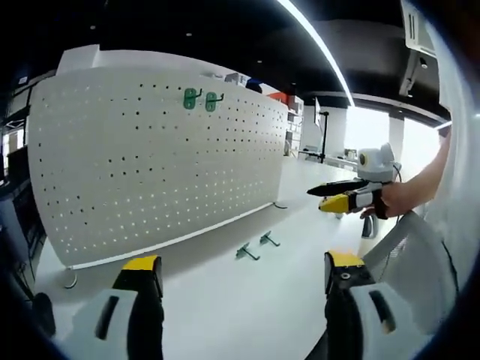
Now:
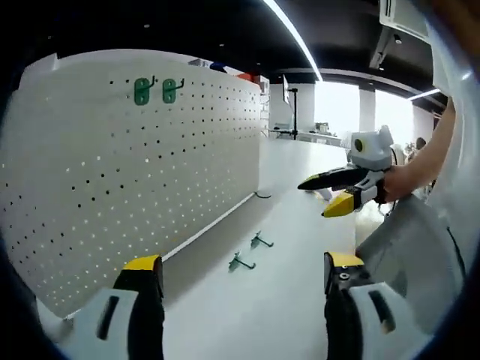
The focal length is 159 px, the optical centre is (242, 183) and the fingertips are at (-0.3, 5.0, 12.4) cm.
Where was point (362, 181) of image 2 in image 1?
[360, 188]
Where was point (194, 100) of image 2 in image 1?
[230, 112]
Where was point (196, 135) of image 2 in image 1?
[228, 141]
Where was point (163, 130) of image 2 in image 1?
[202, 132]
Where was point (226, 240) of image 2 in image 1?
[236, 235]
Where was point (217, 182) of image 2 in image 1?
[240, 184]
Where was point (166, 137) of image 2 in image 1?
[204, 138]
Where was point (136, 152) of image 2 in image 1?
[177, 146]
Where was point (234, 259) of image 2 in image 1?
[242, 249]
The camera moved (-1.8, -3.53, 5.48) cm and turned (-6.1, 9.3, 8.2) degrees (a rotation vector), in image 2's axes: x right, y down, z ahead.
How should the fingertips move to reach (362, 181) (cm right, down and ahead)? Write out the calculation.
Same point in image 1: (360, 188)
Lens distortion: significant, but it mostly cancels in the depth
With the camera's turn undone = (360, 188) rotated by (6.1, -9.3, -8.2) degrees = (323, 158)
Disparity in x = 323 - 362 = -39 px
Pixels from centre = 323 - 242 = 81 px
Depth = (focal length * move right - pixels from centre * move ahead) / disparity = (159 * (-1.8) - 81 * 5.48) / (-39) = (-286.2 - 443.88) / (-39) = -730.08 / (-39) = 18.7 cm
Right of the camera ~ 18.0 cm
Down from the camera ~ -0.2 cm
From the fingertips = (right, down, depth) - fingertips = (18.0, -0.2, 18.7) - (-0.3, 5.0, 12.4) = (18.3, -5.2, 6.3) cm
Is that point where the fingertips would close? no
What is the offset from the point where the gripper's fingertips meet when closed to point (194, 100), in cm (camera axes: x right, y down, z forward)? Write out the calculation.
Same point in image 1: (230, 112)
Lens distortion: too large to triangulate
Depth by eye ~ 26.2 cm
Right of the camera ~ -9.0 cm
Down from the camera ~ -15.6 cm
From the fingertips = (right, down, depth) - fingertips = (-9.0, -15.6, 26.2) - (-0.3, 5.0, 12.4) = (-8.7, -20.6, 13.8) cm
Is that point where the fingertips would close? no
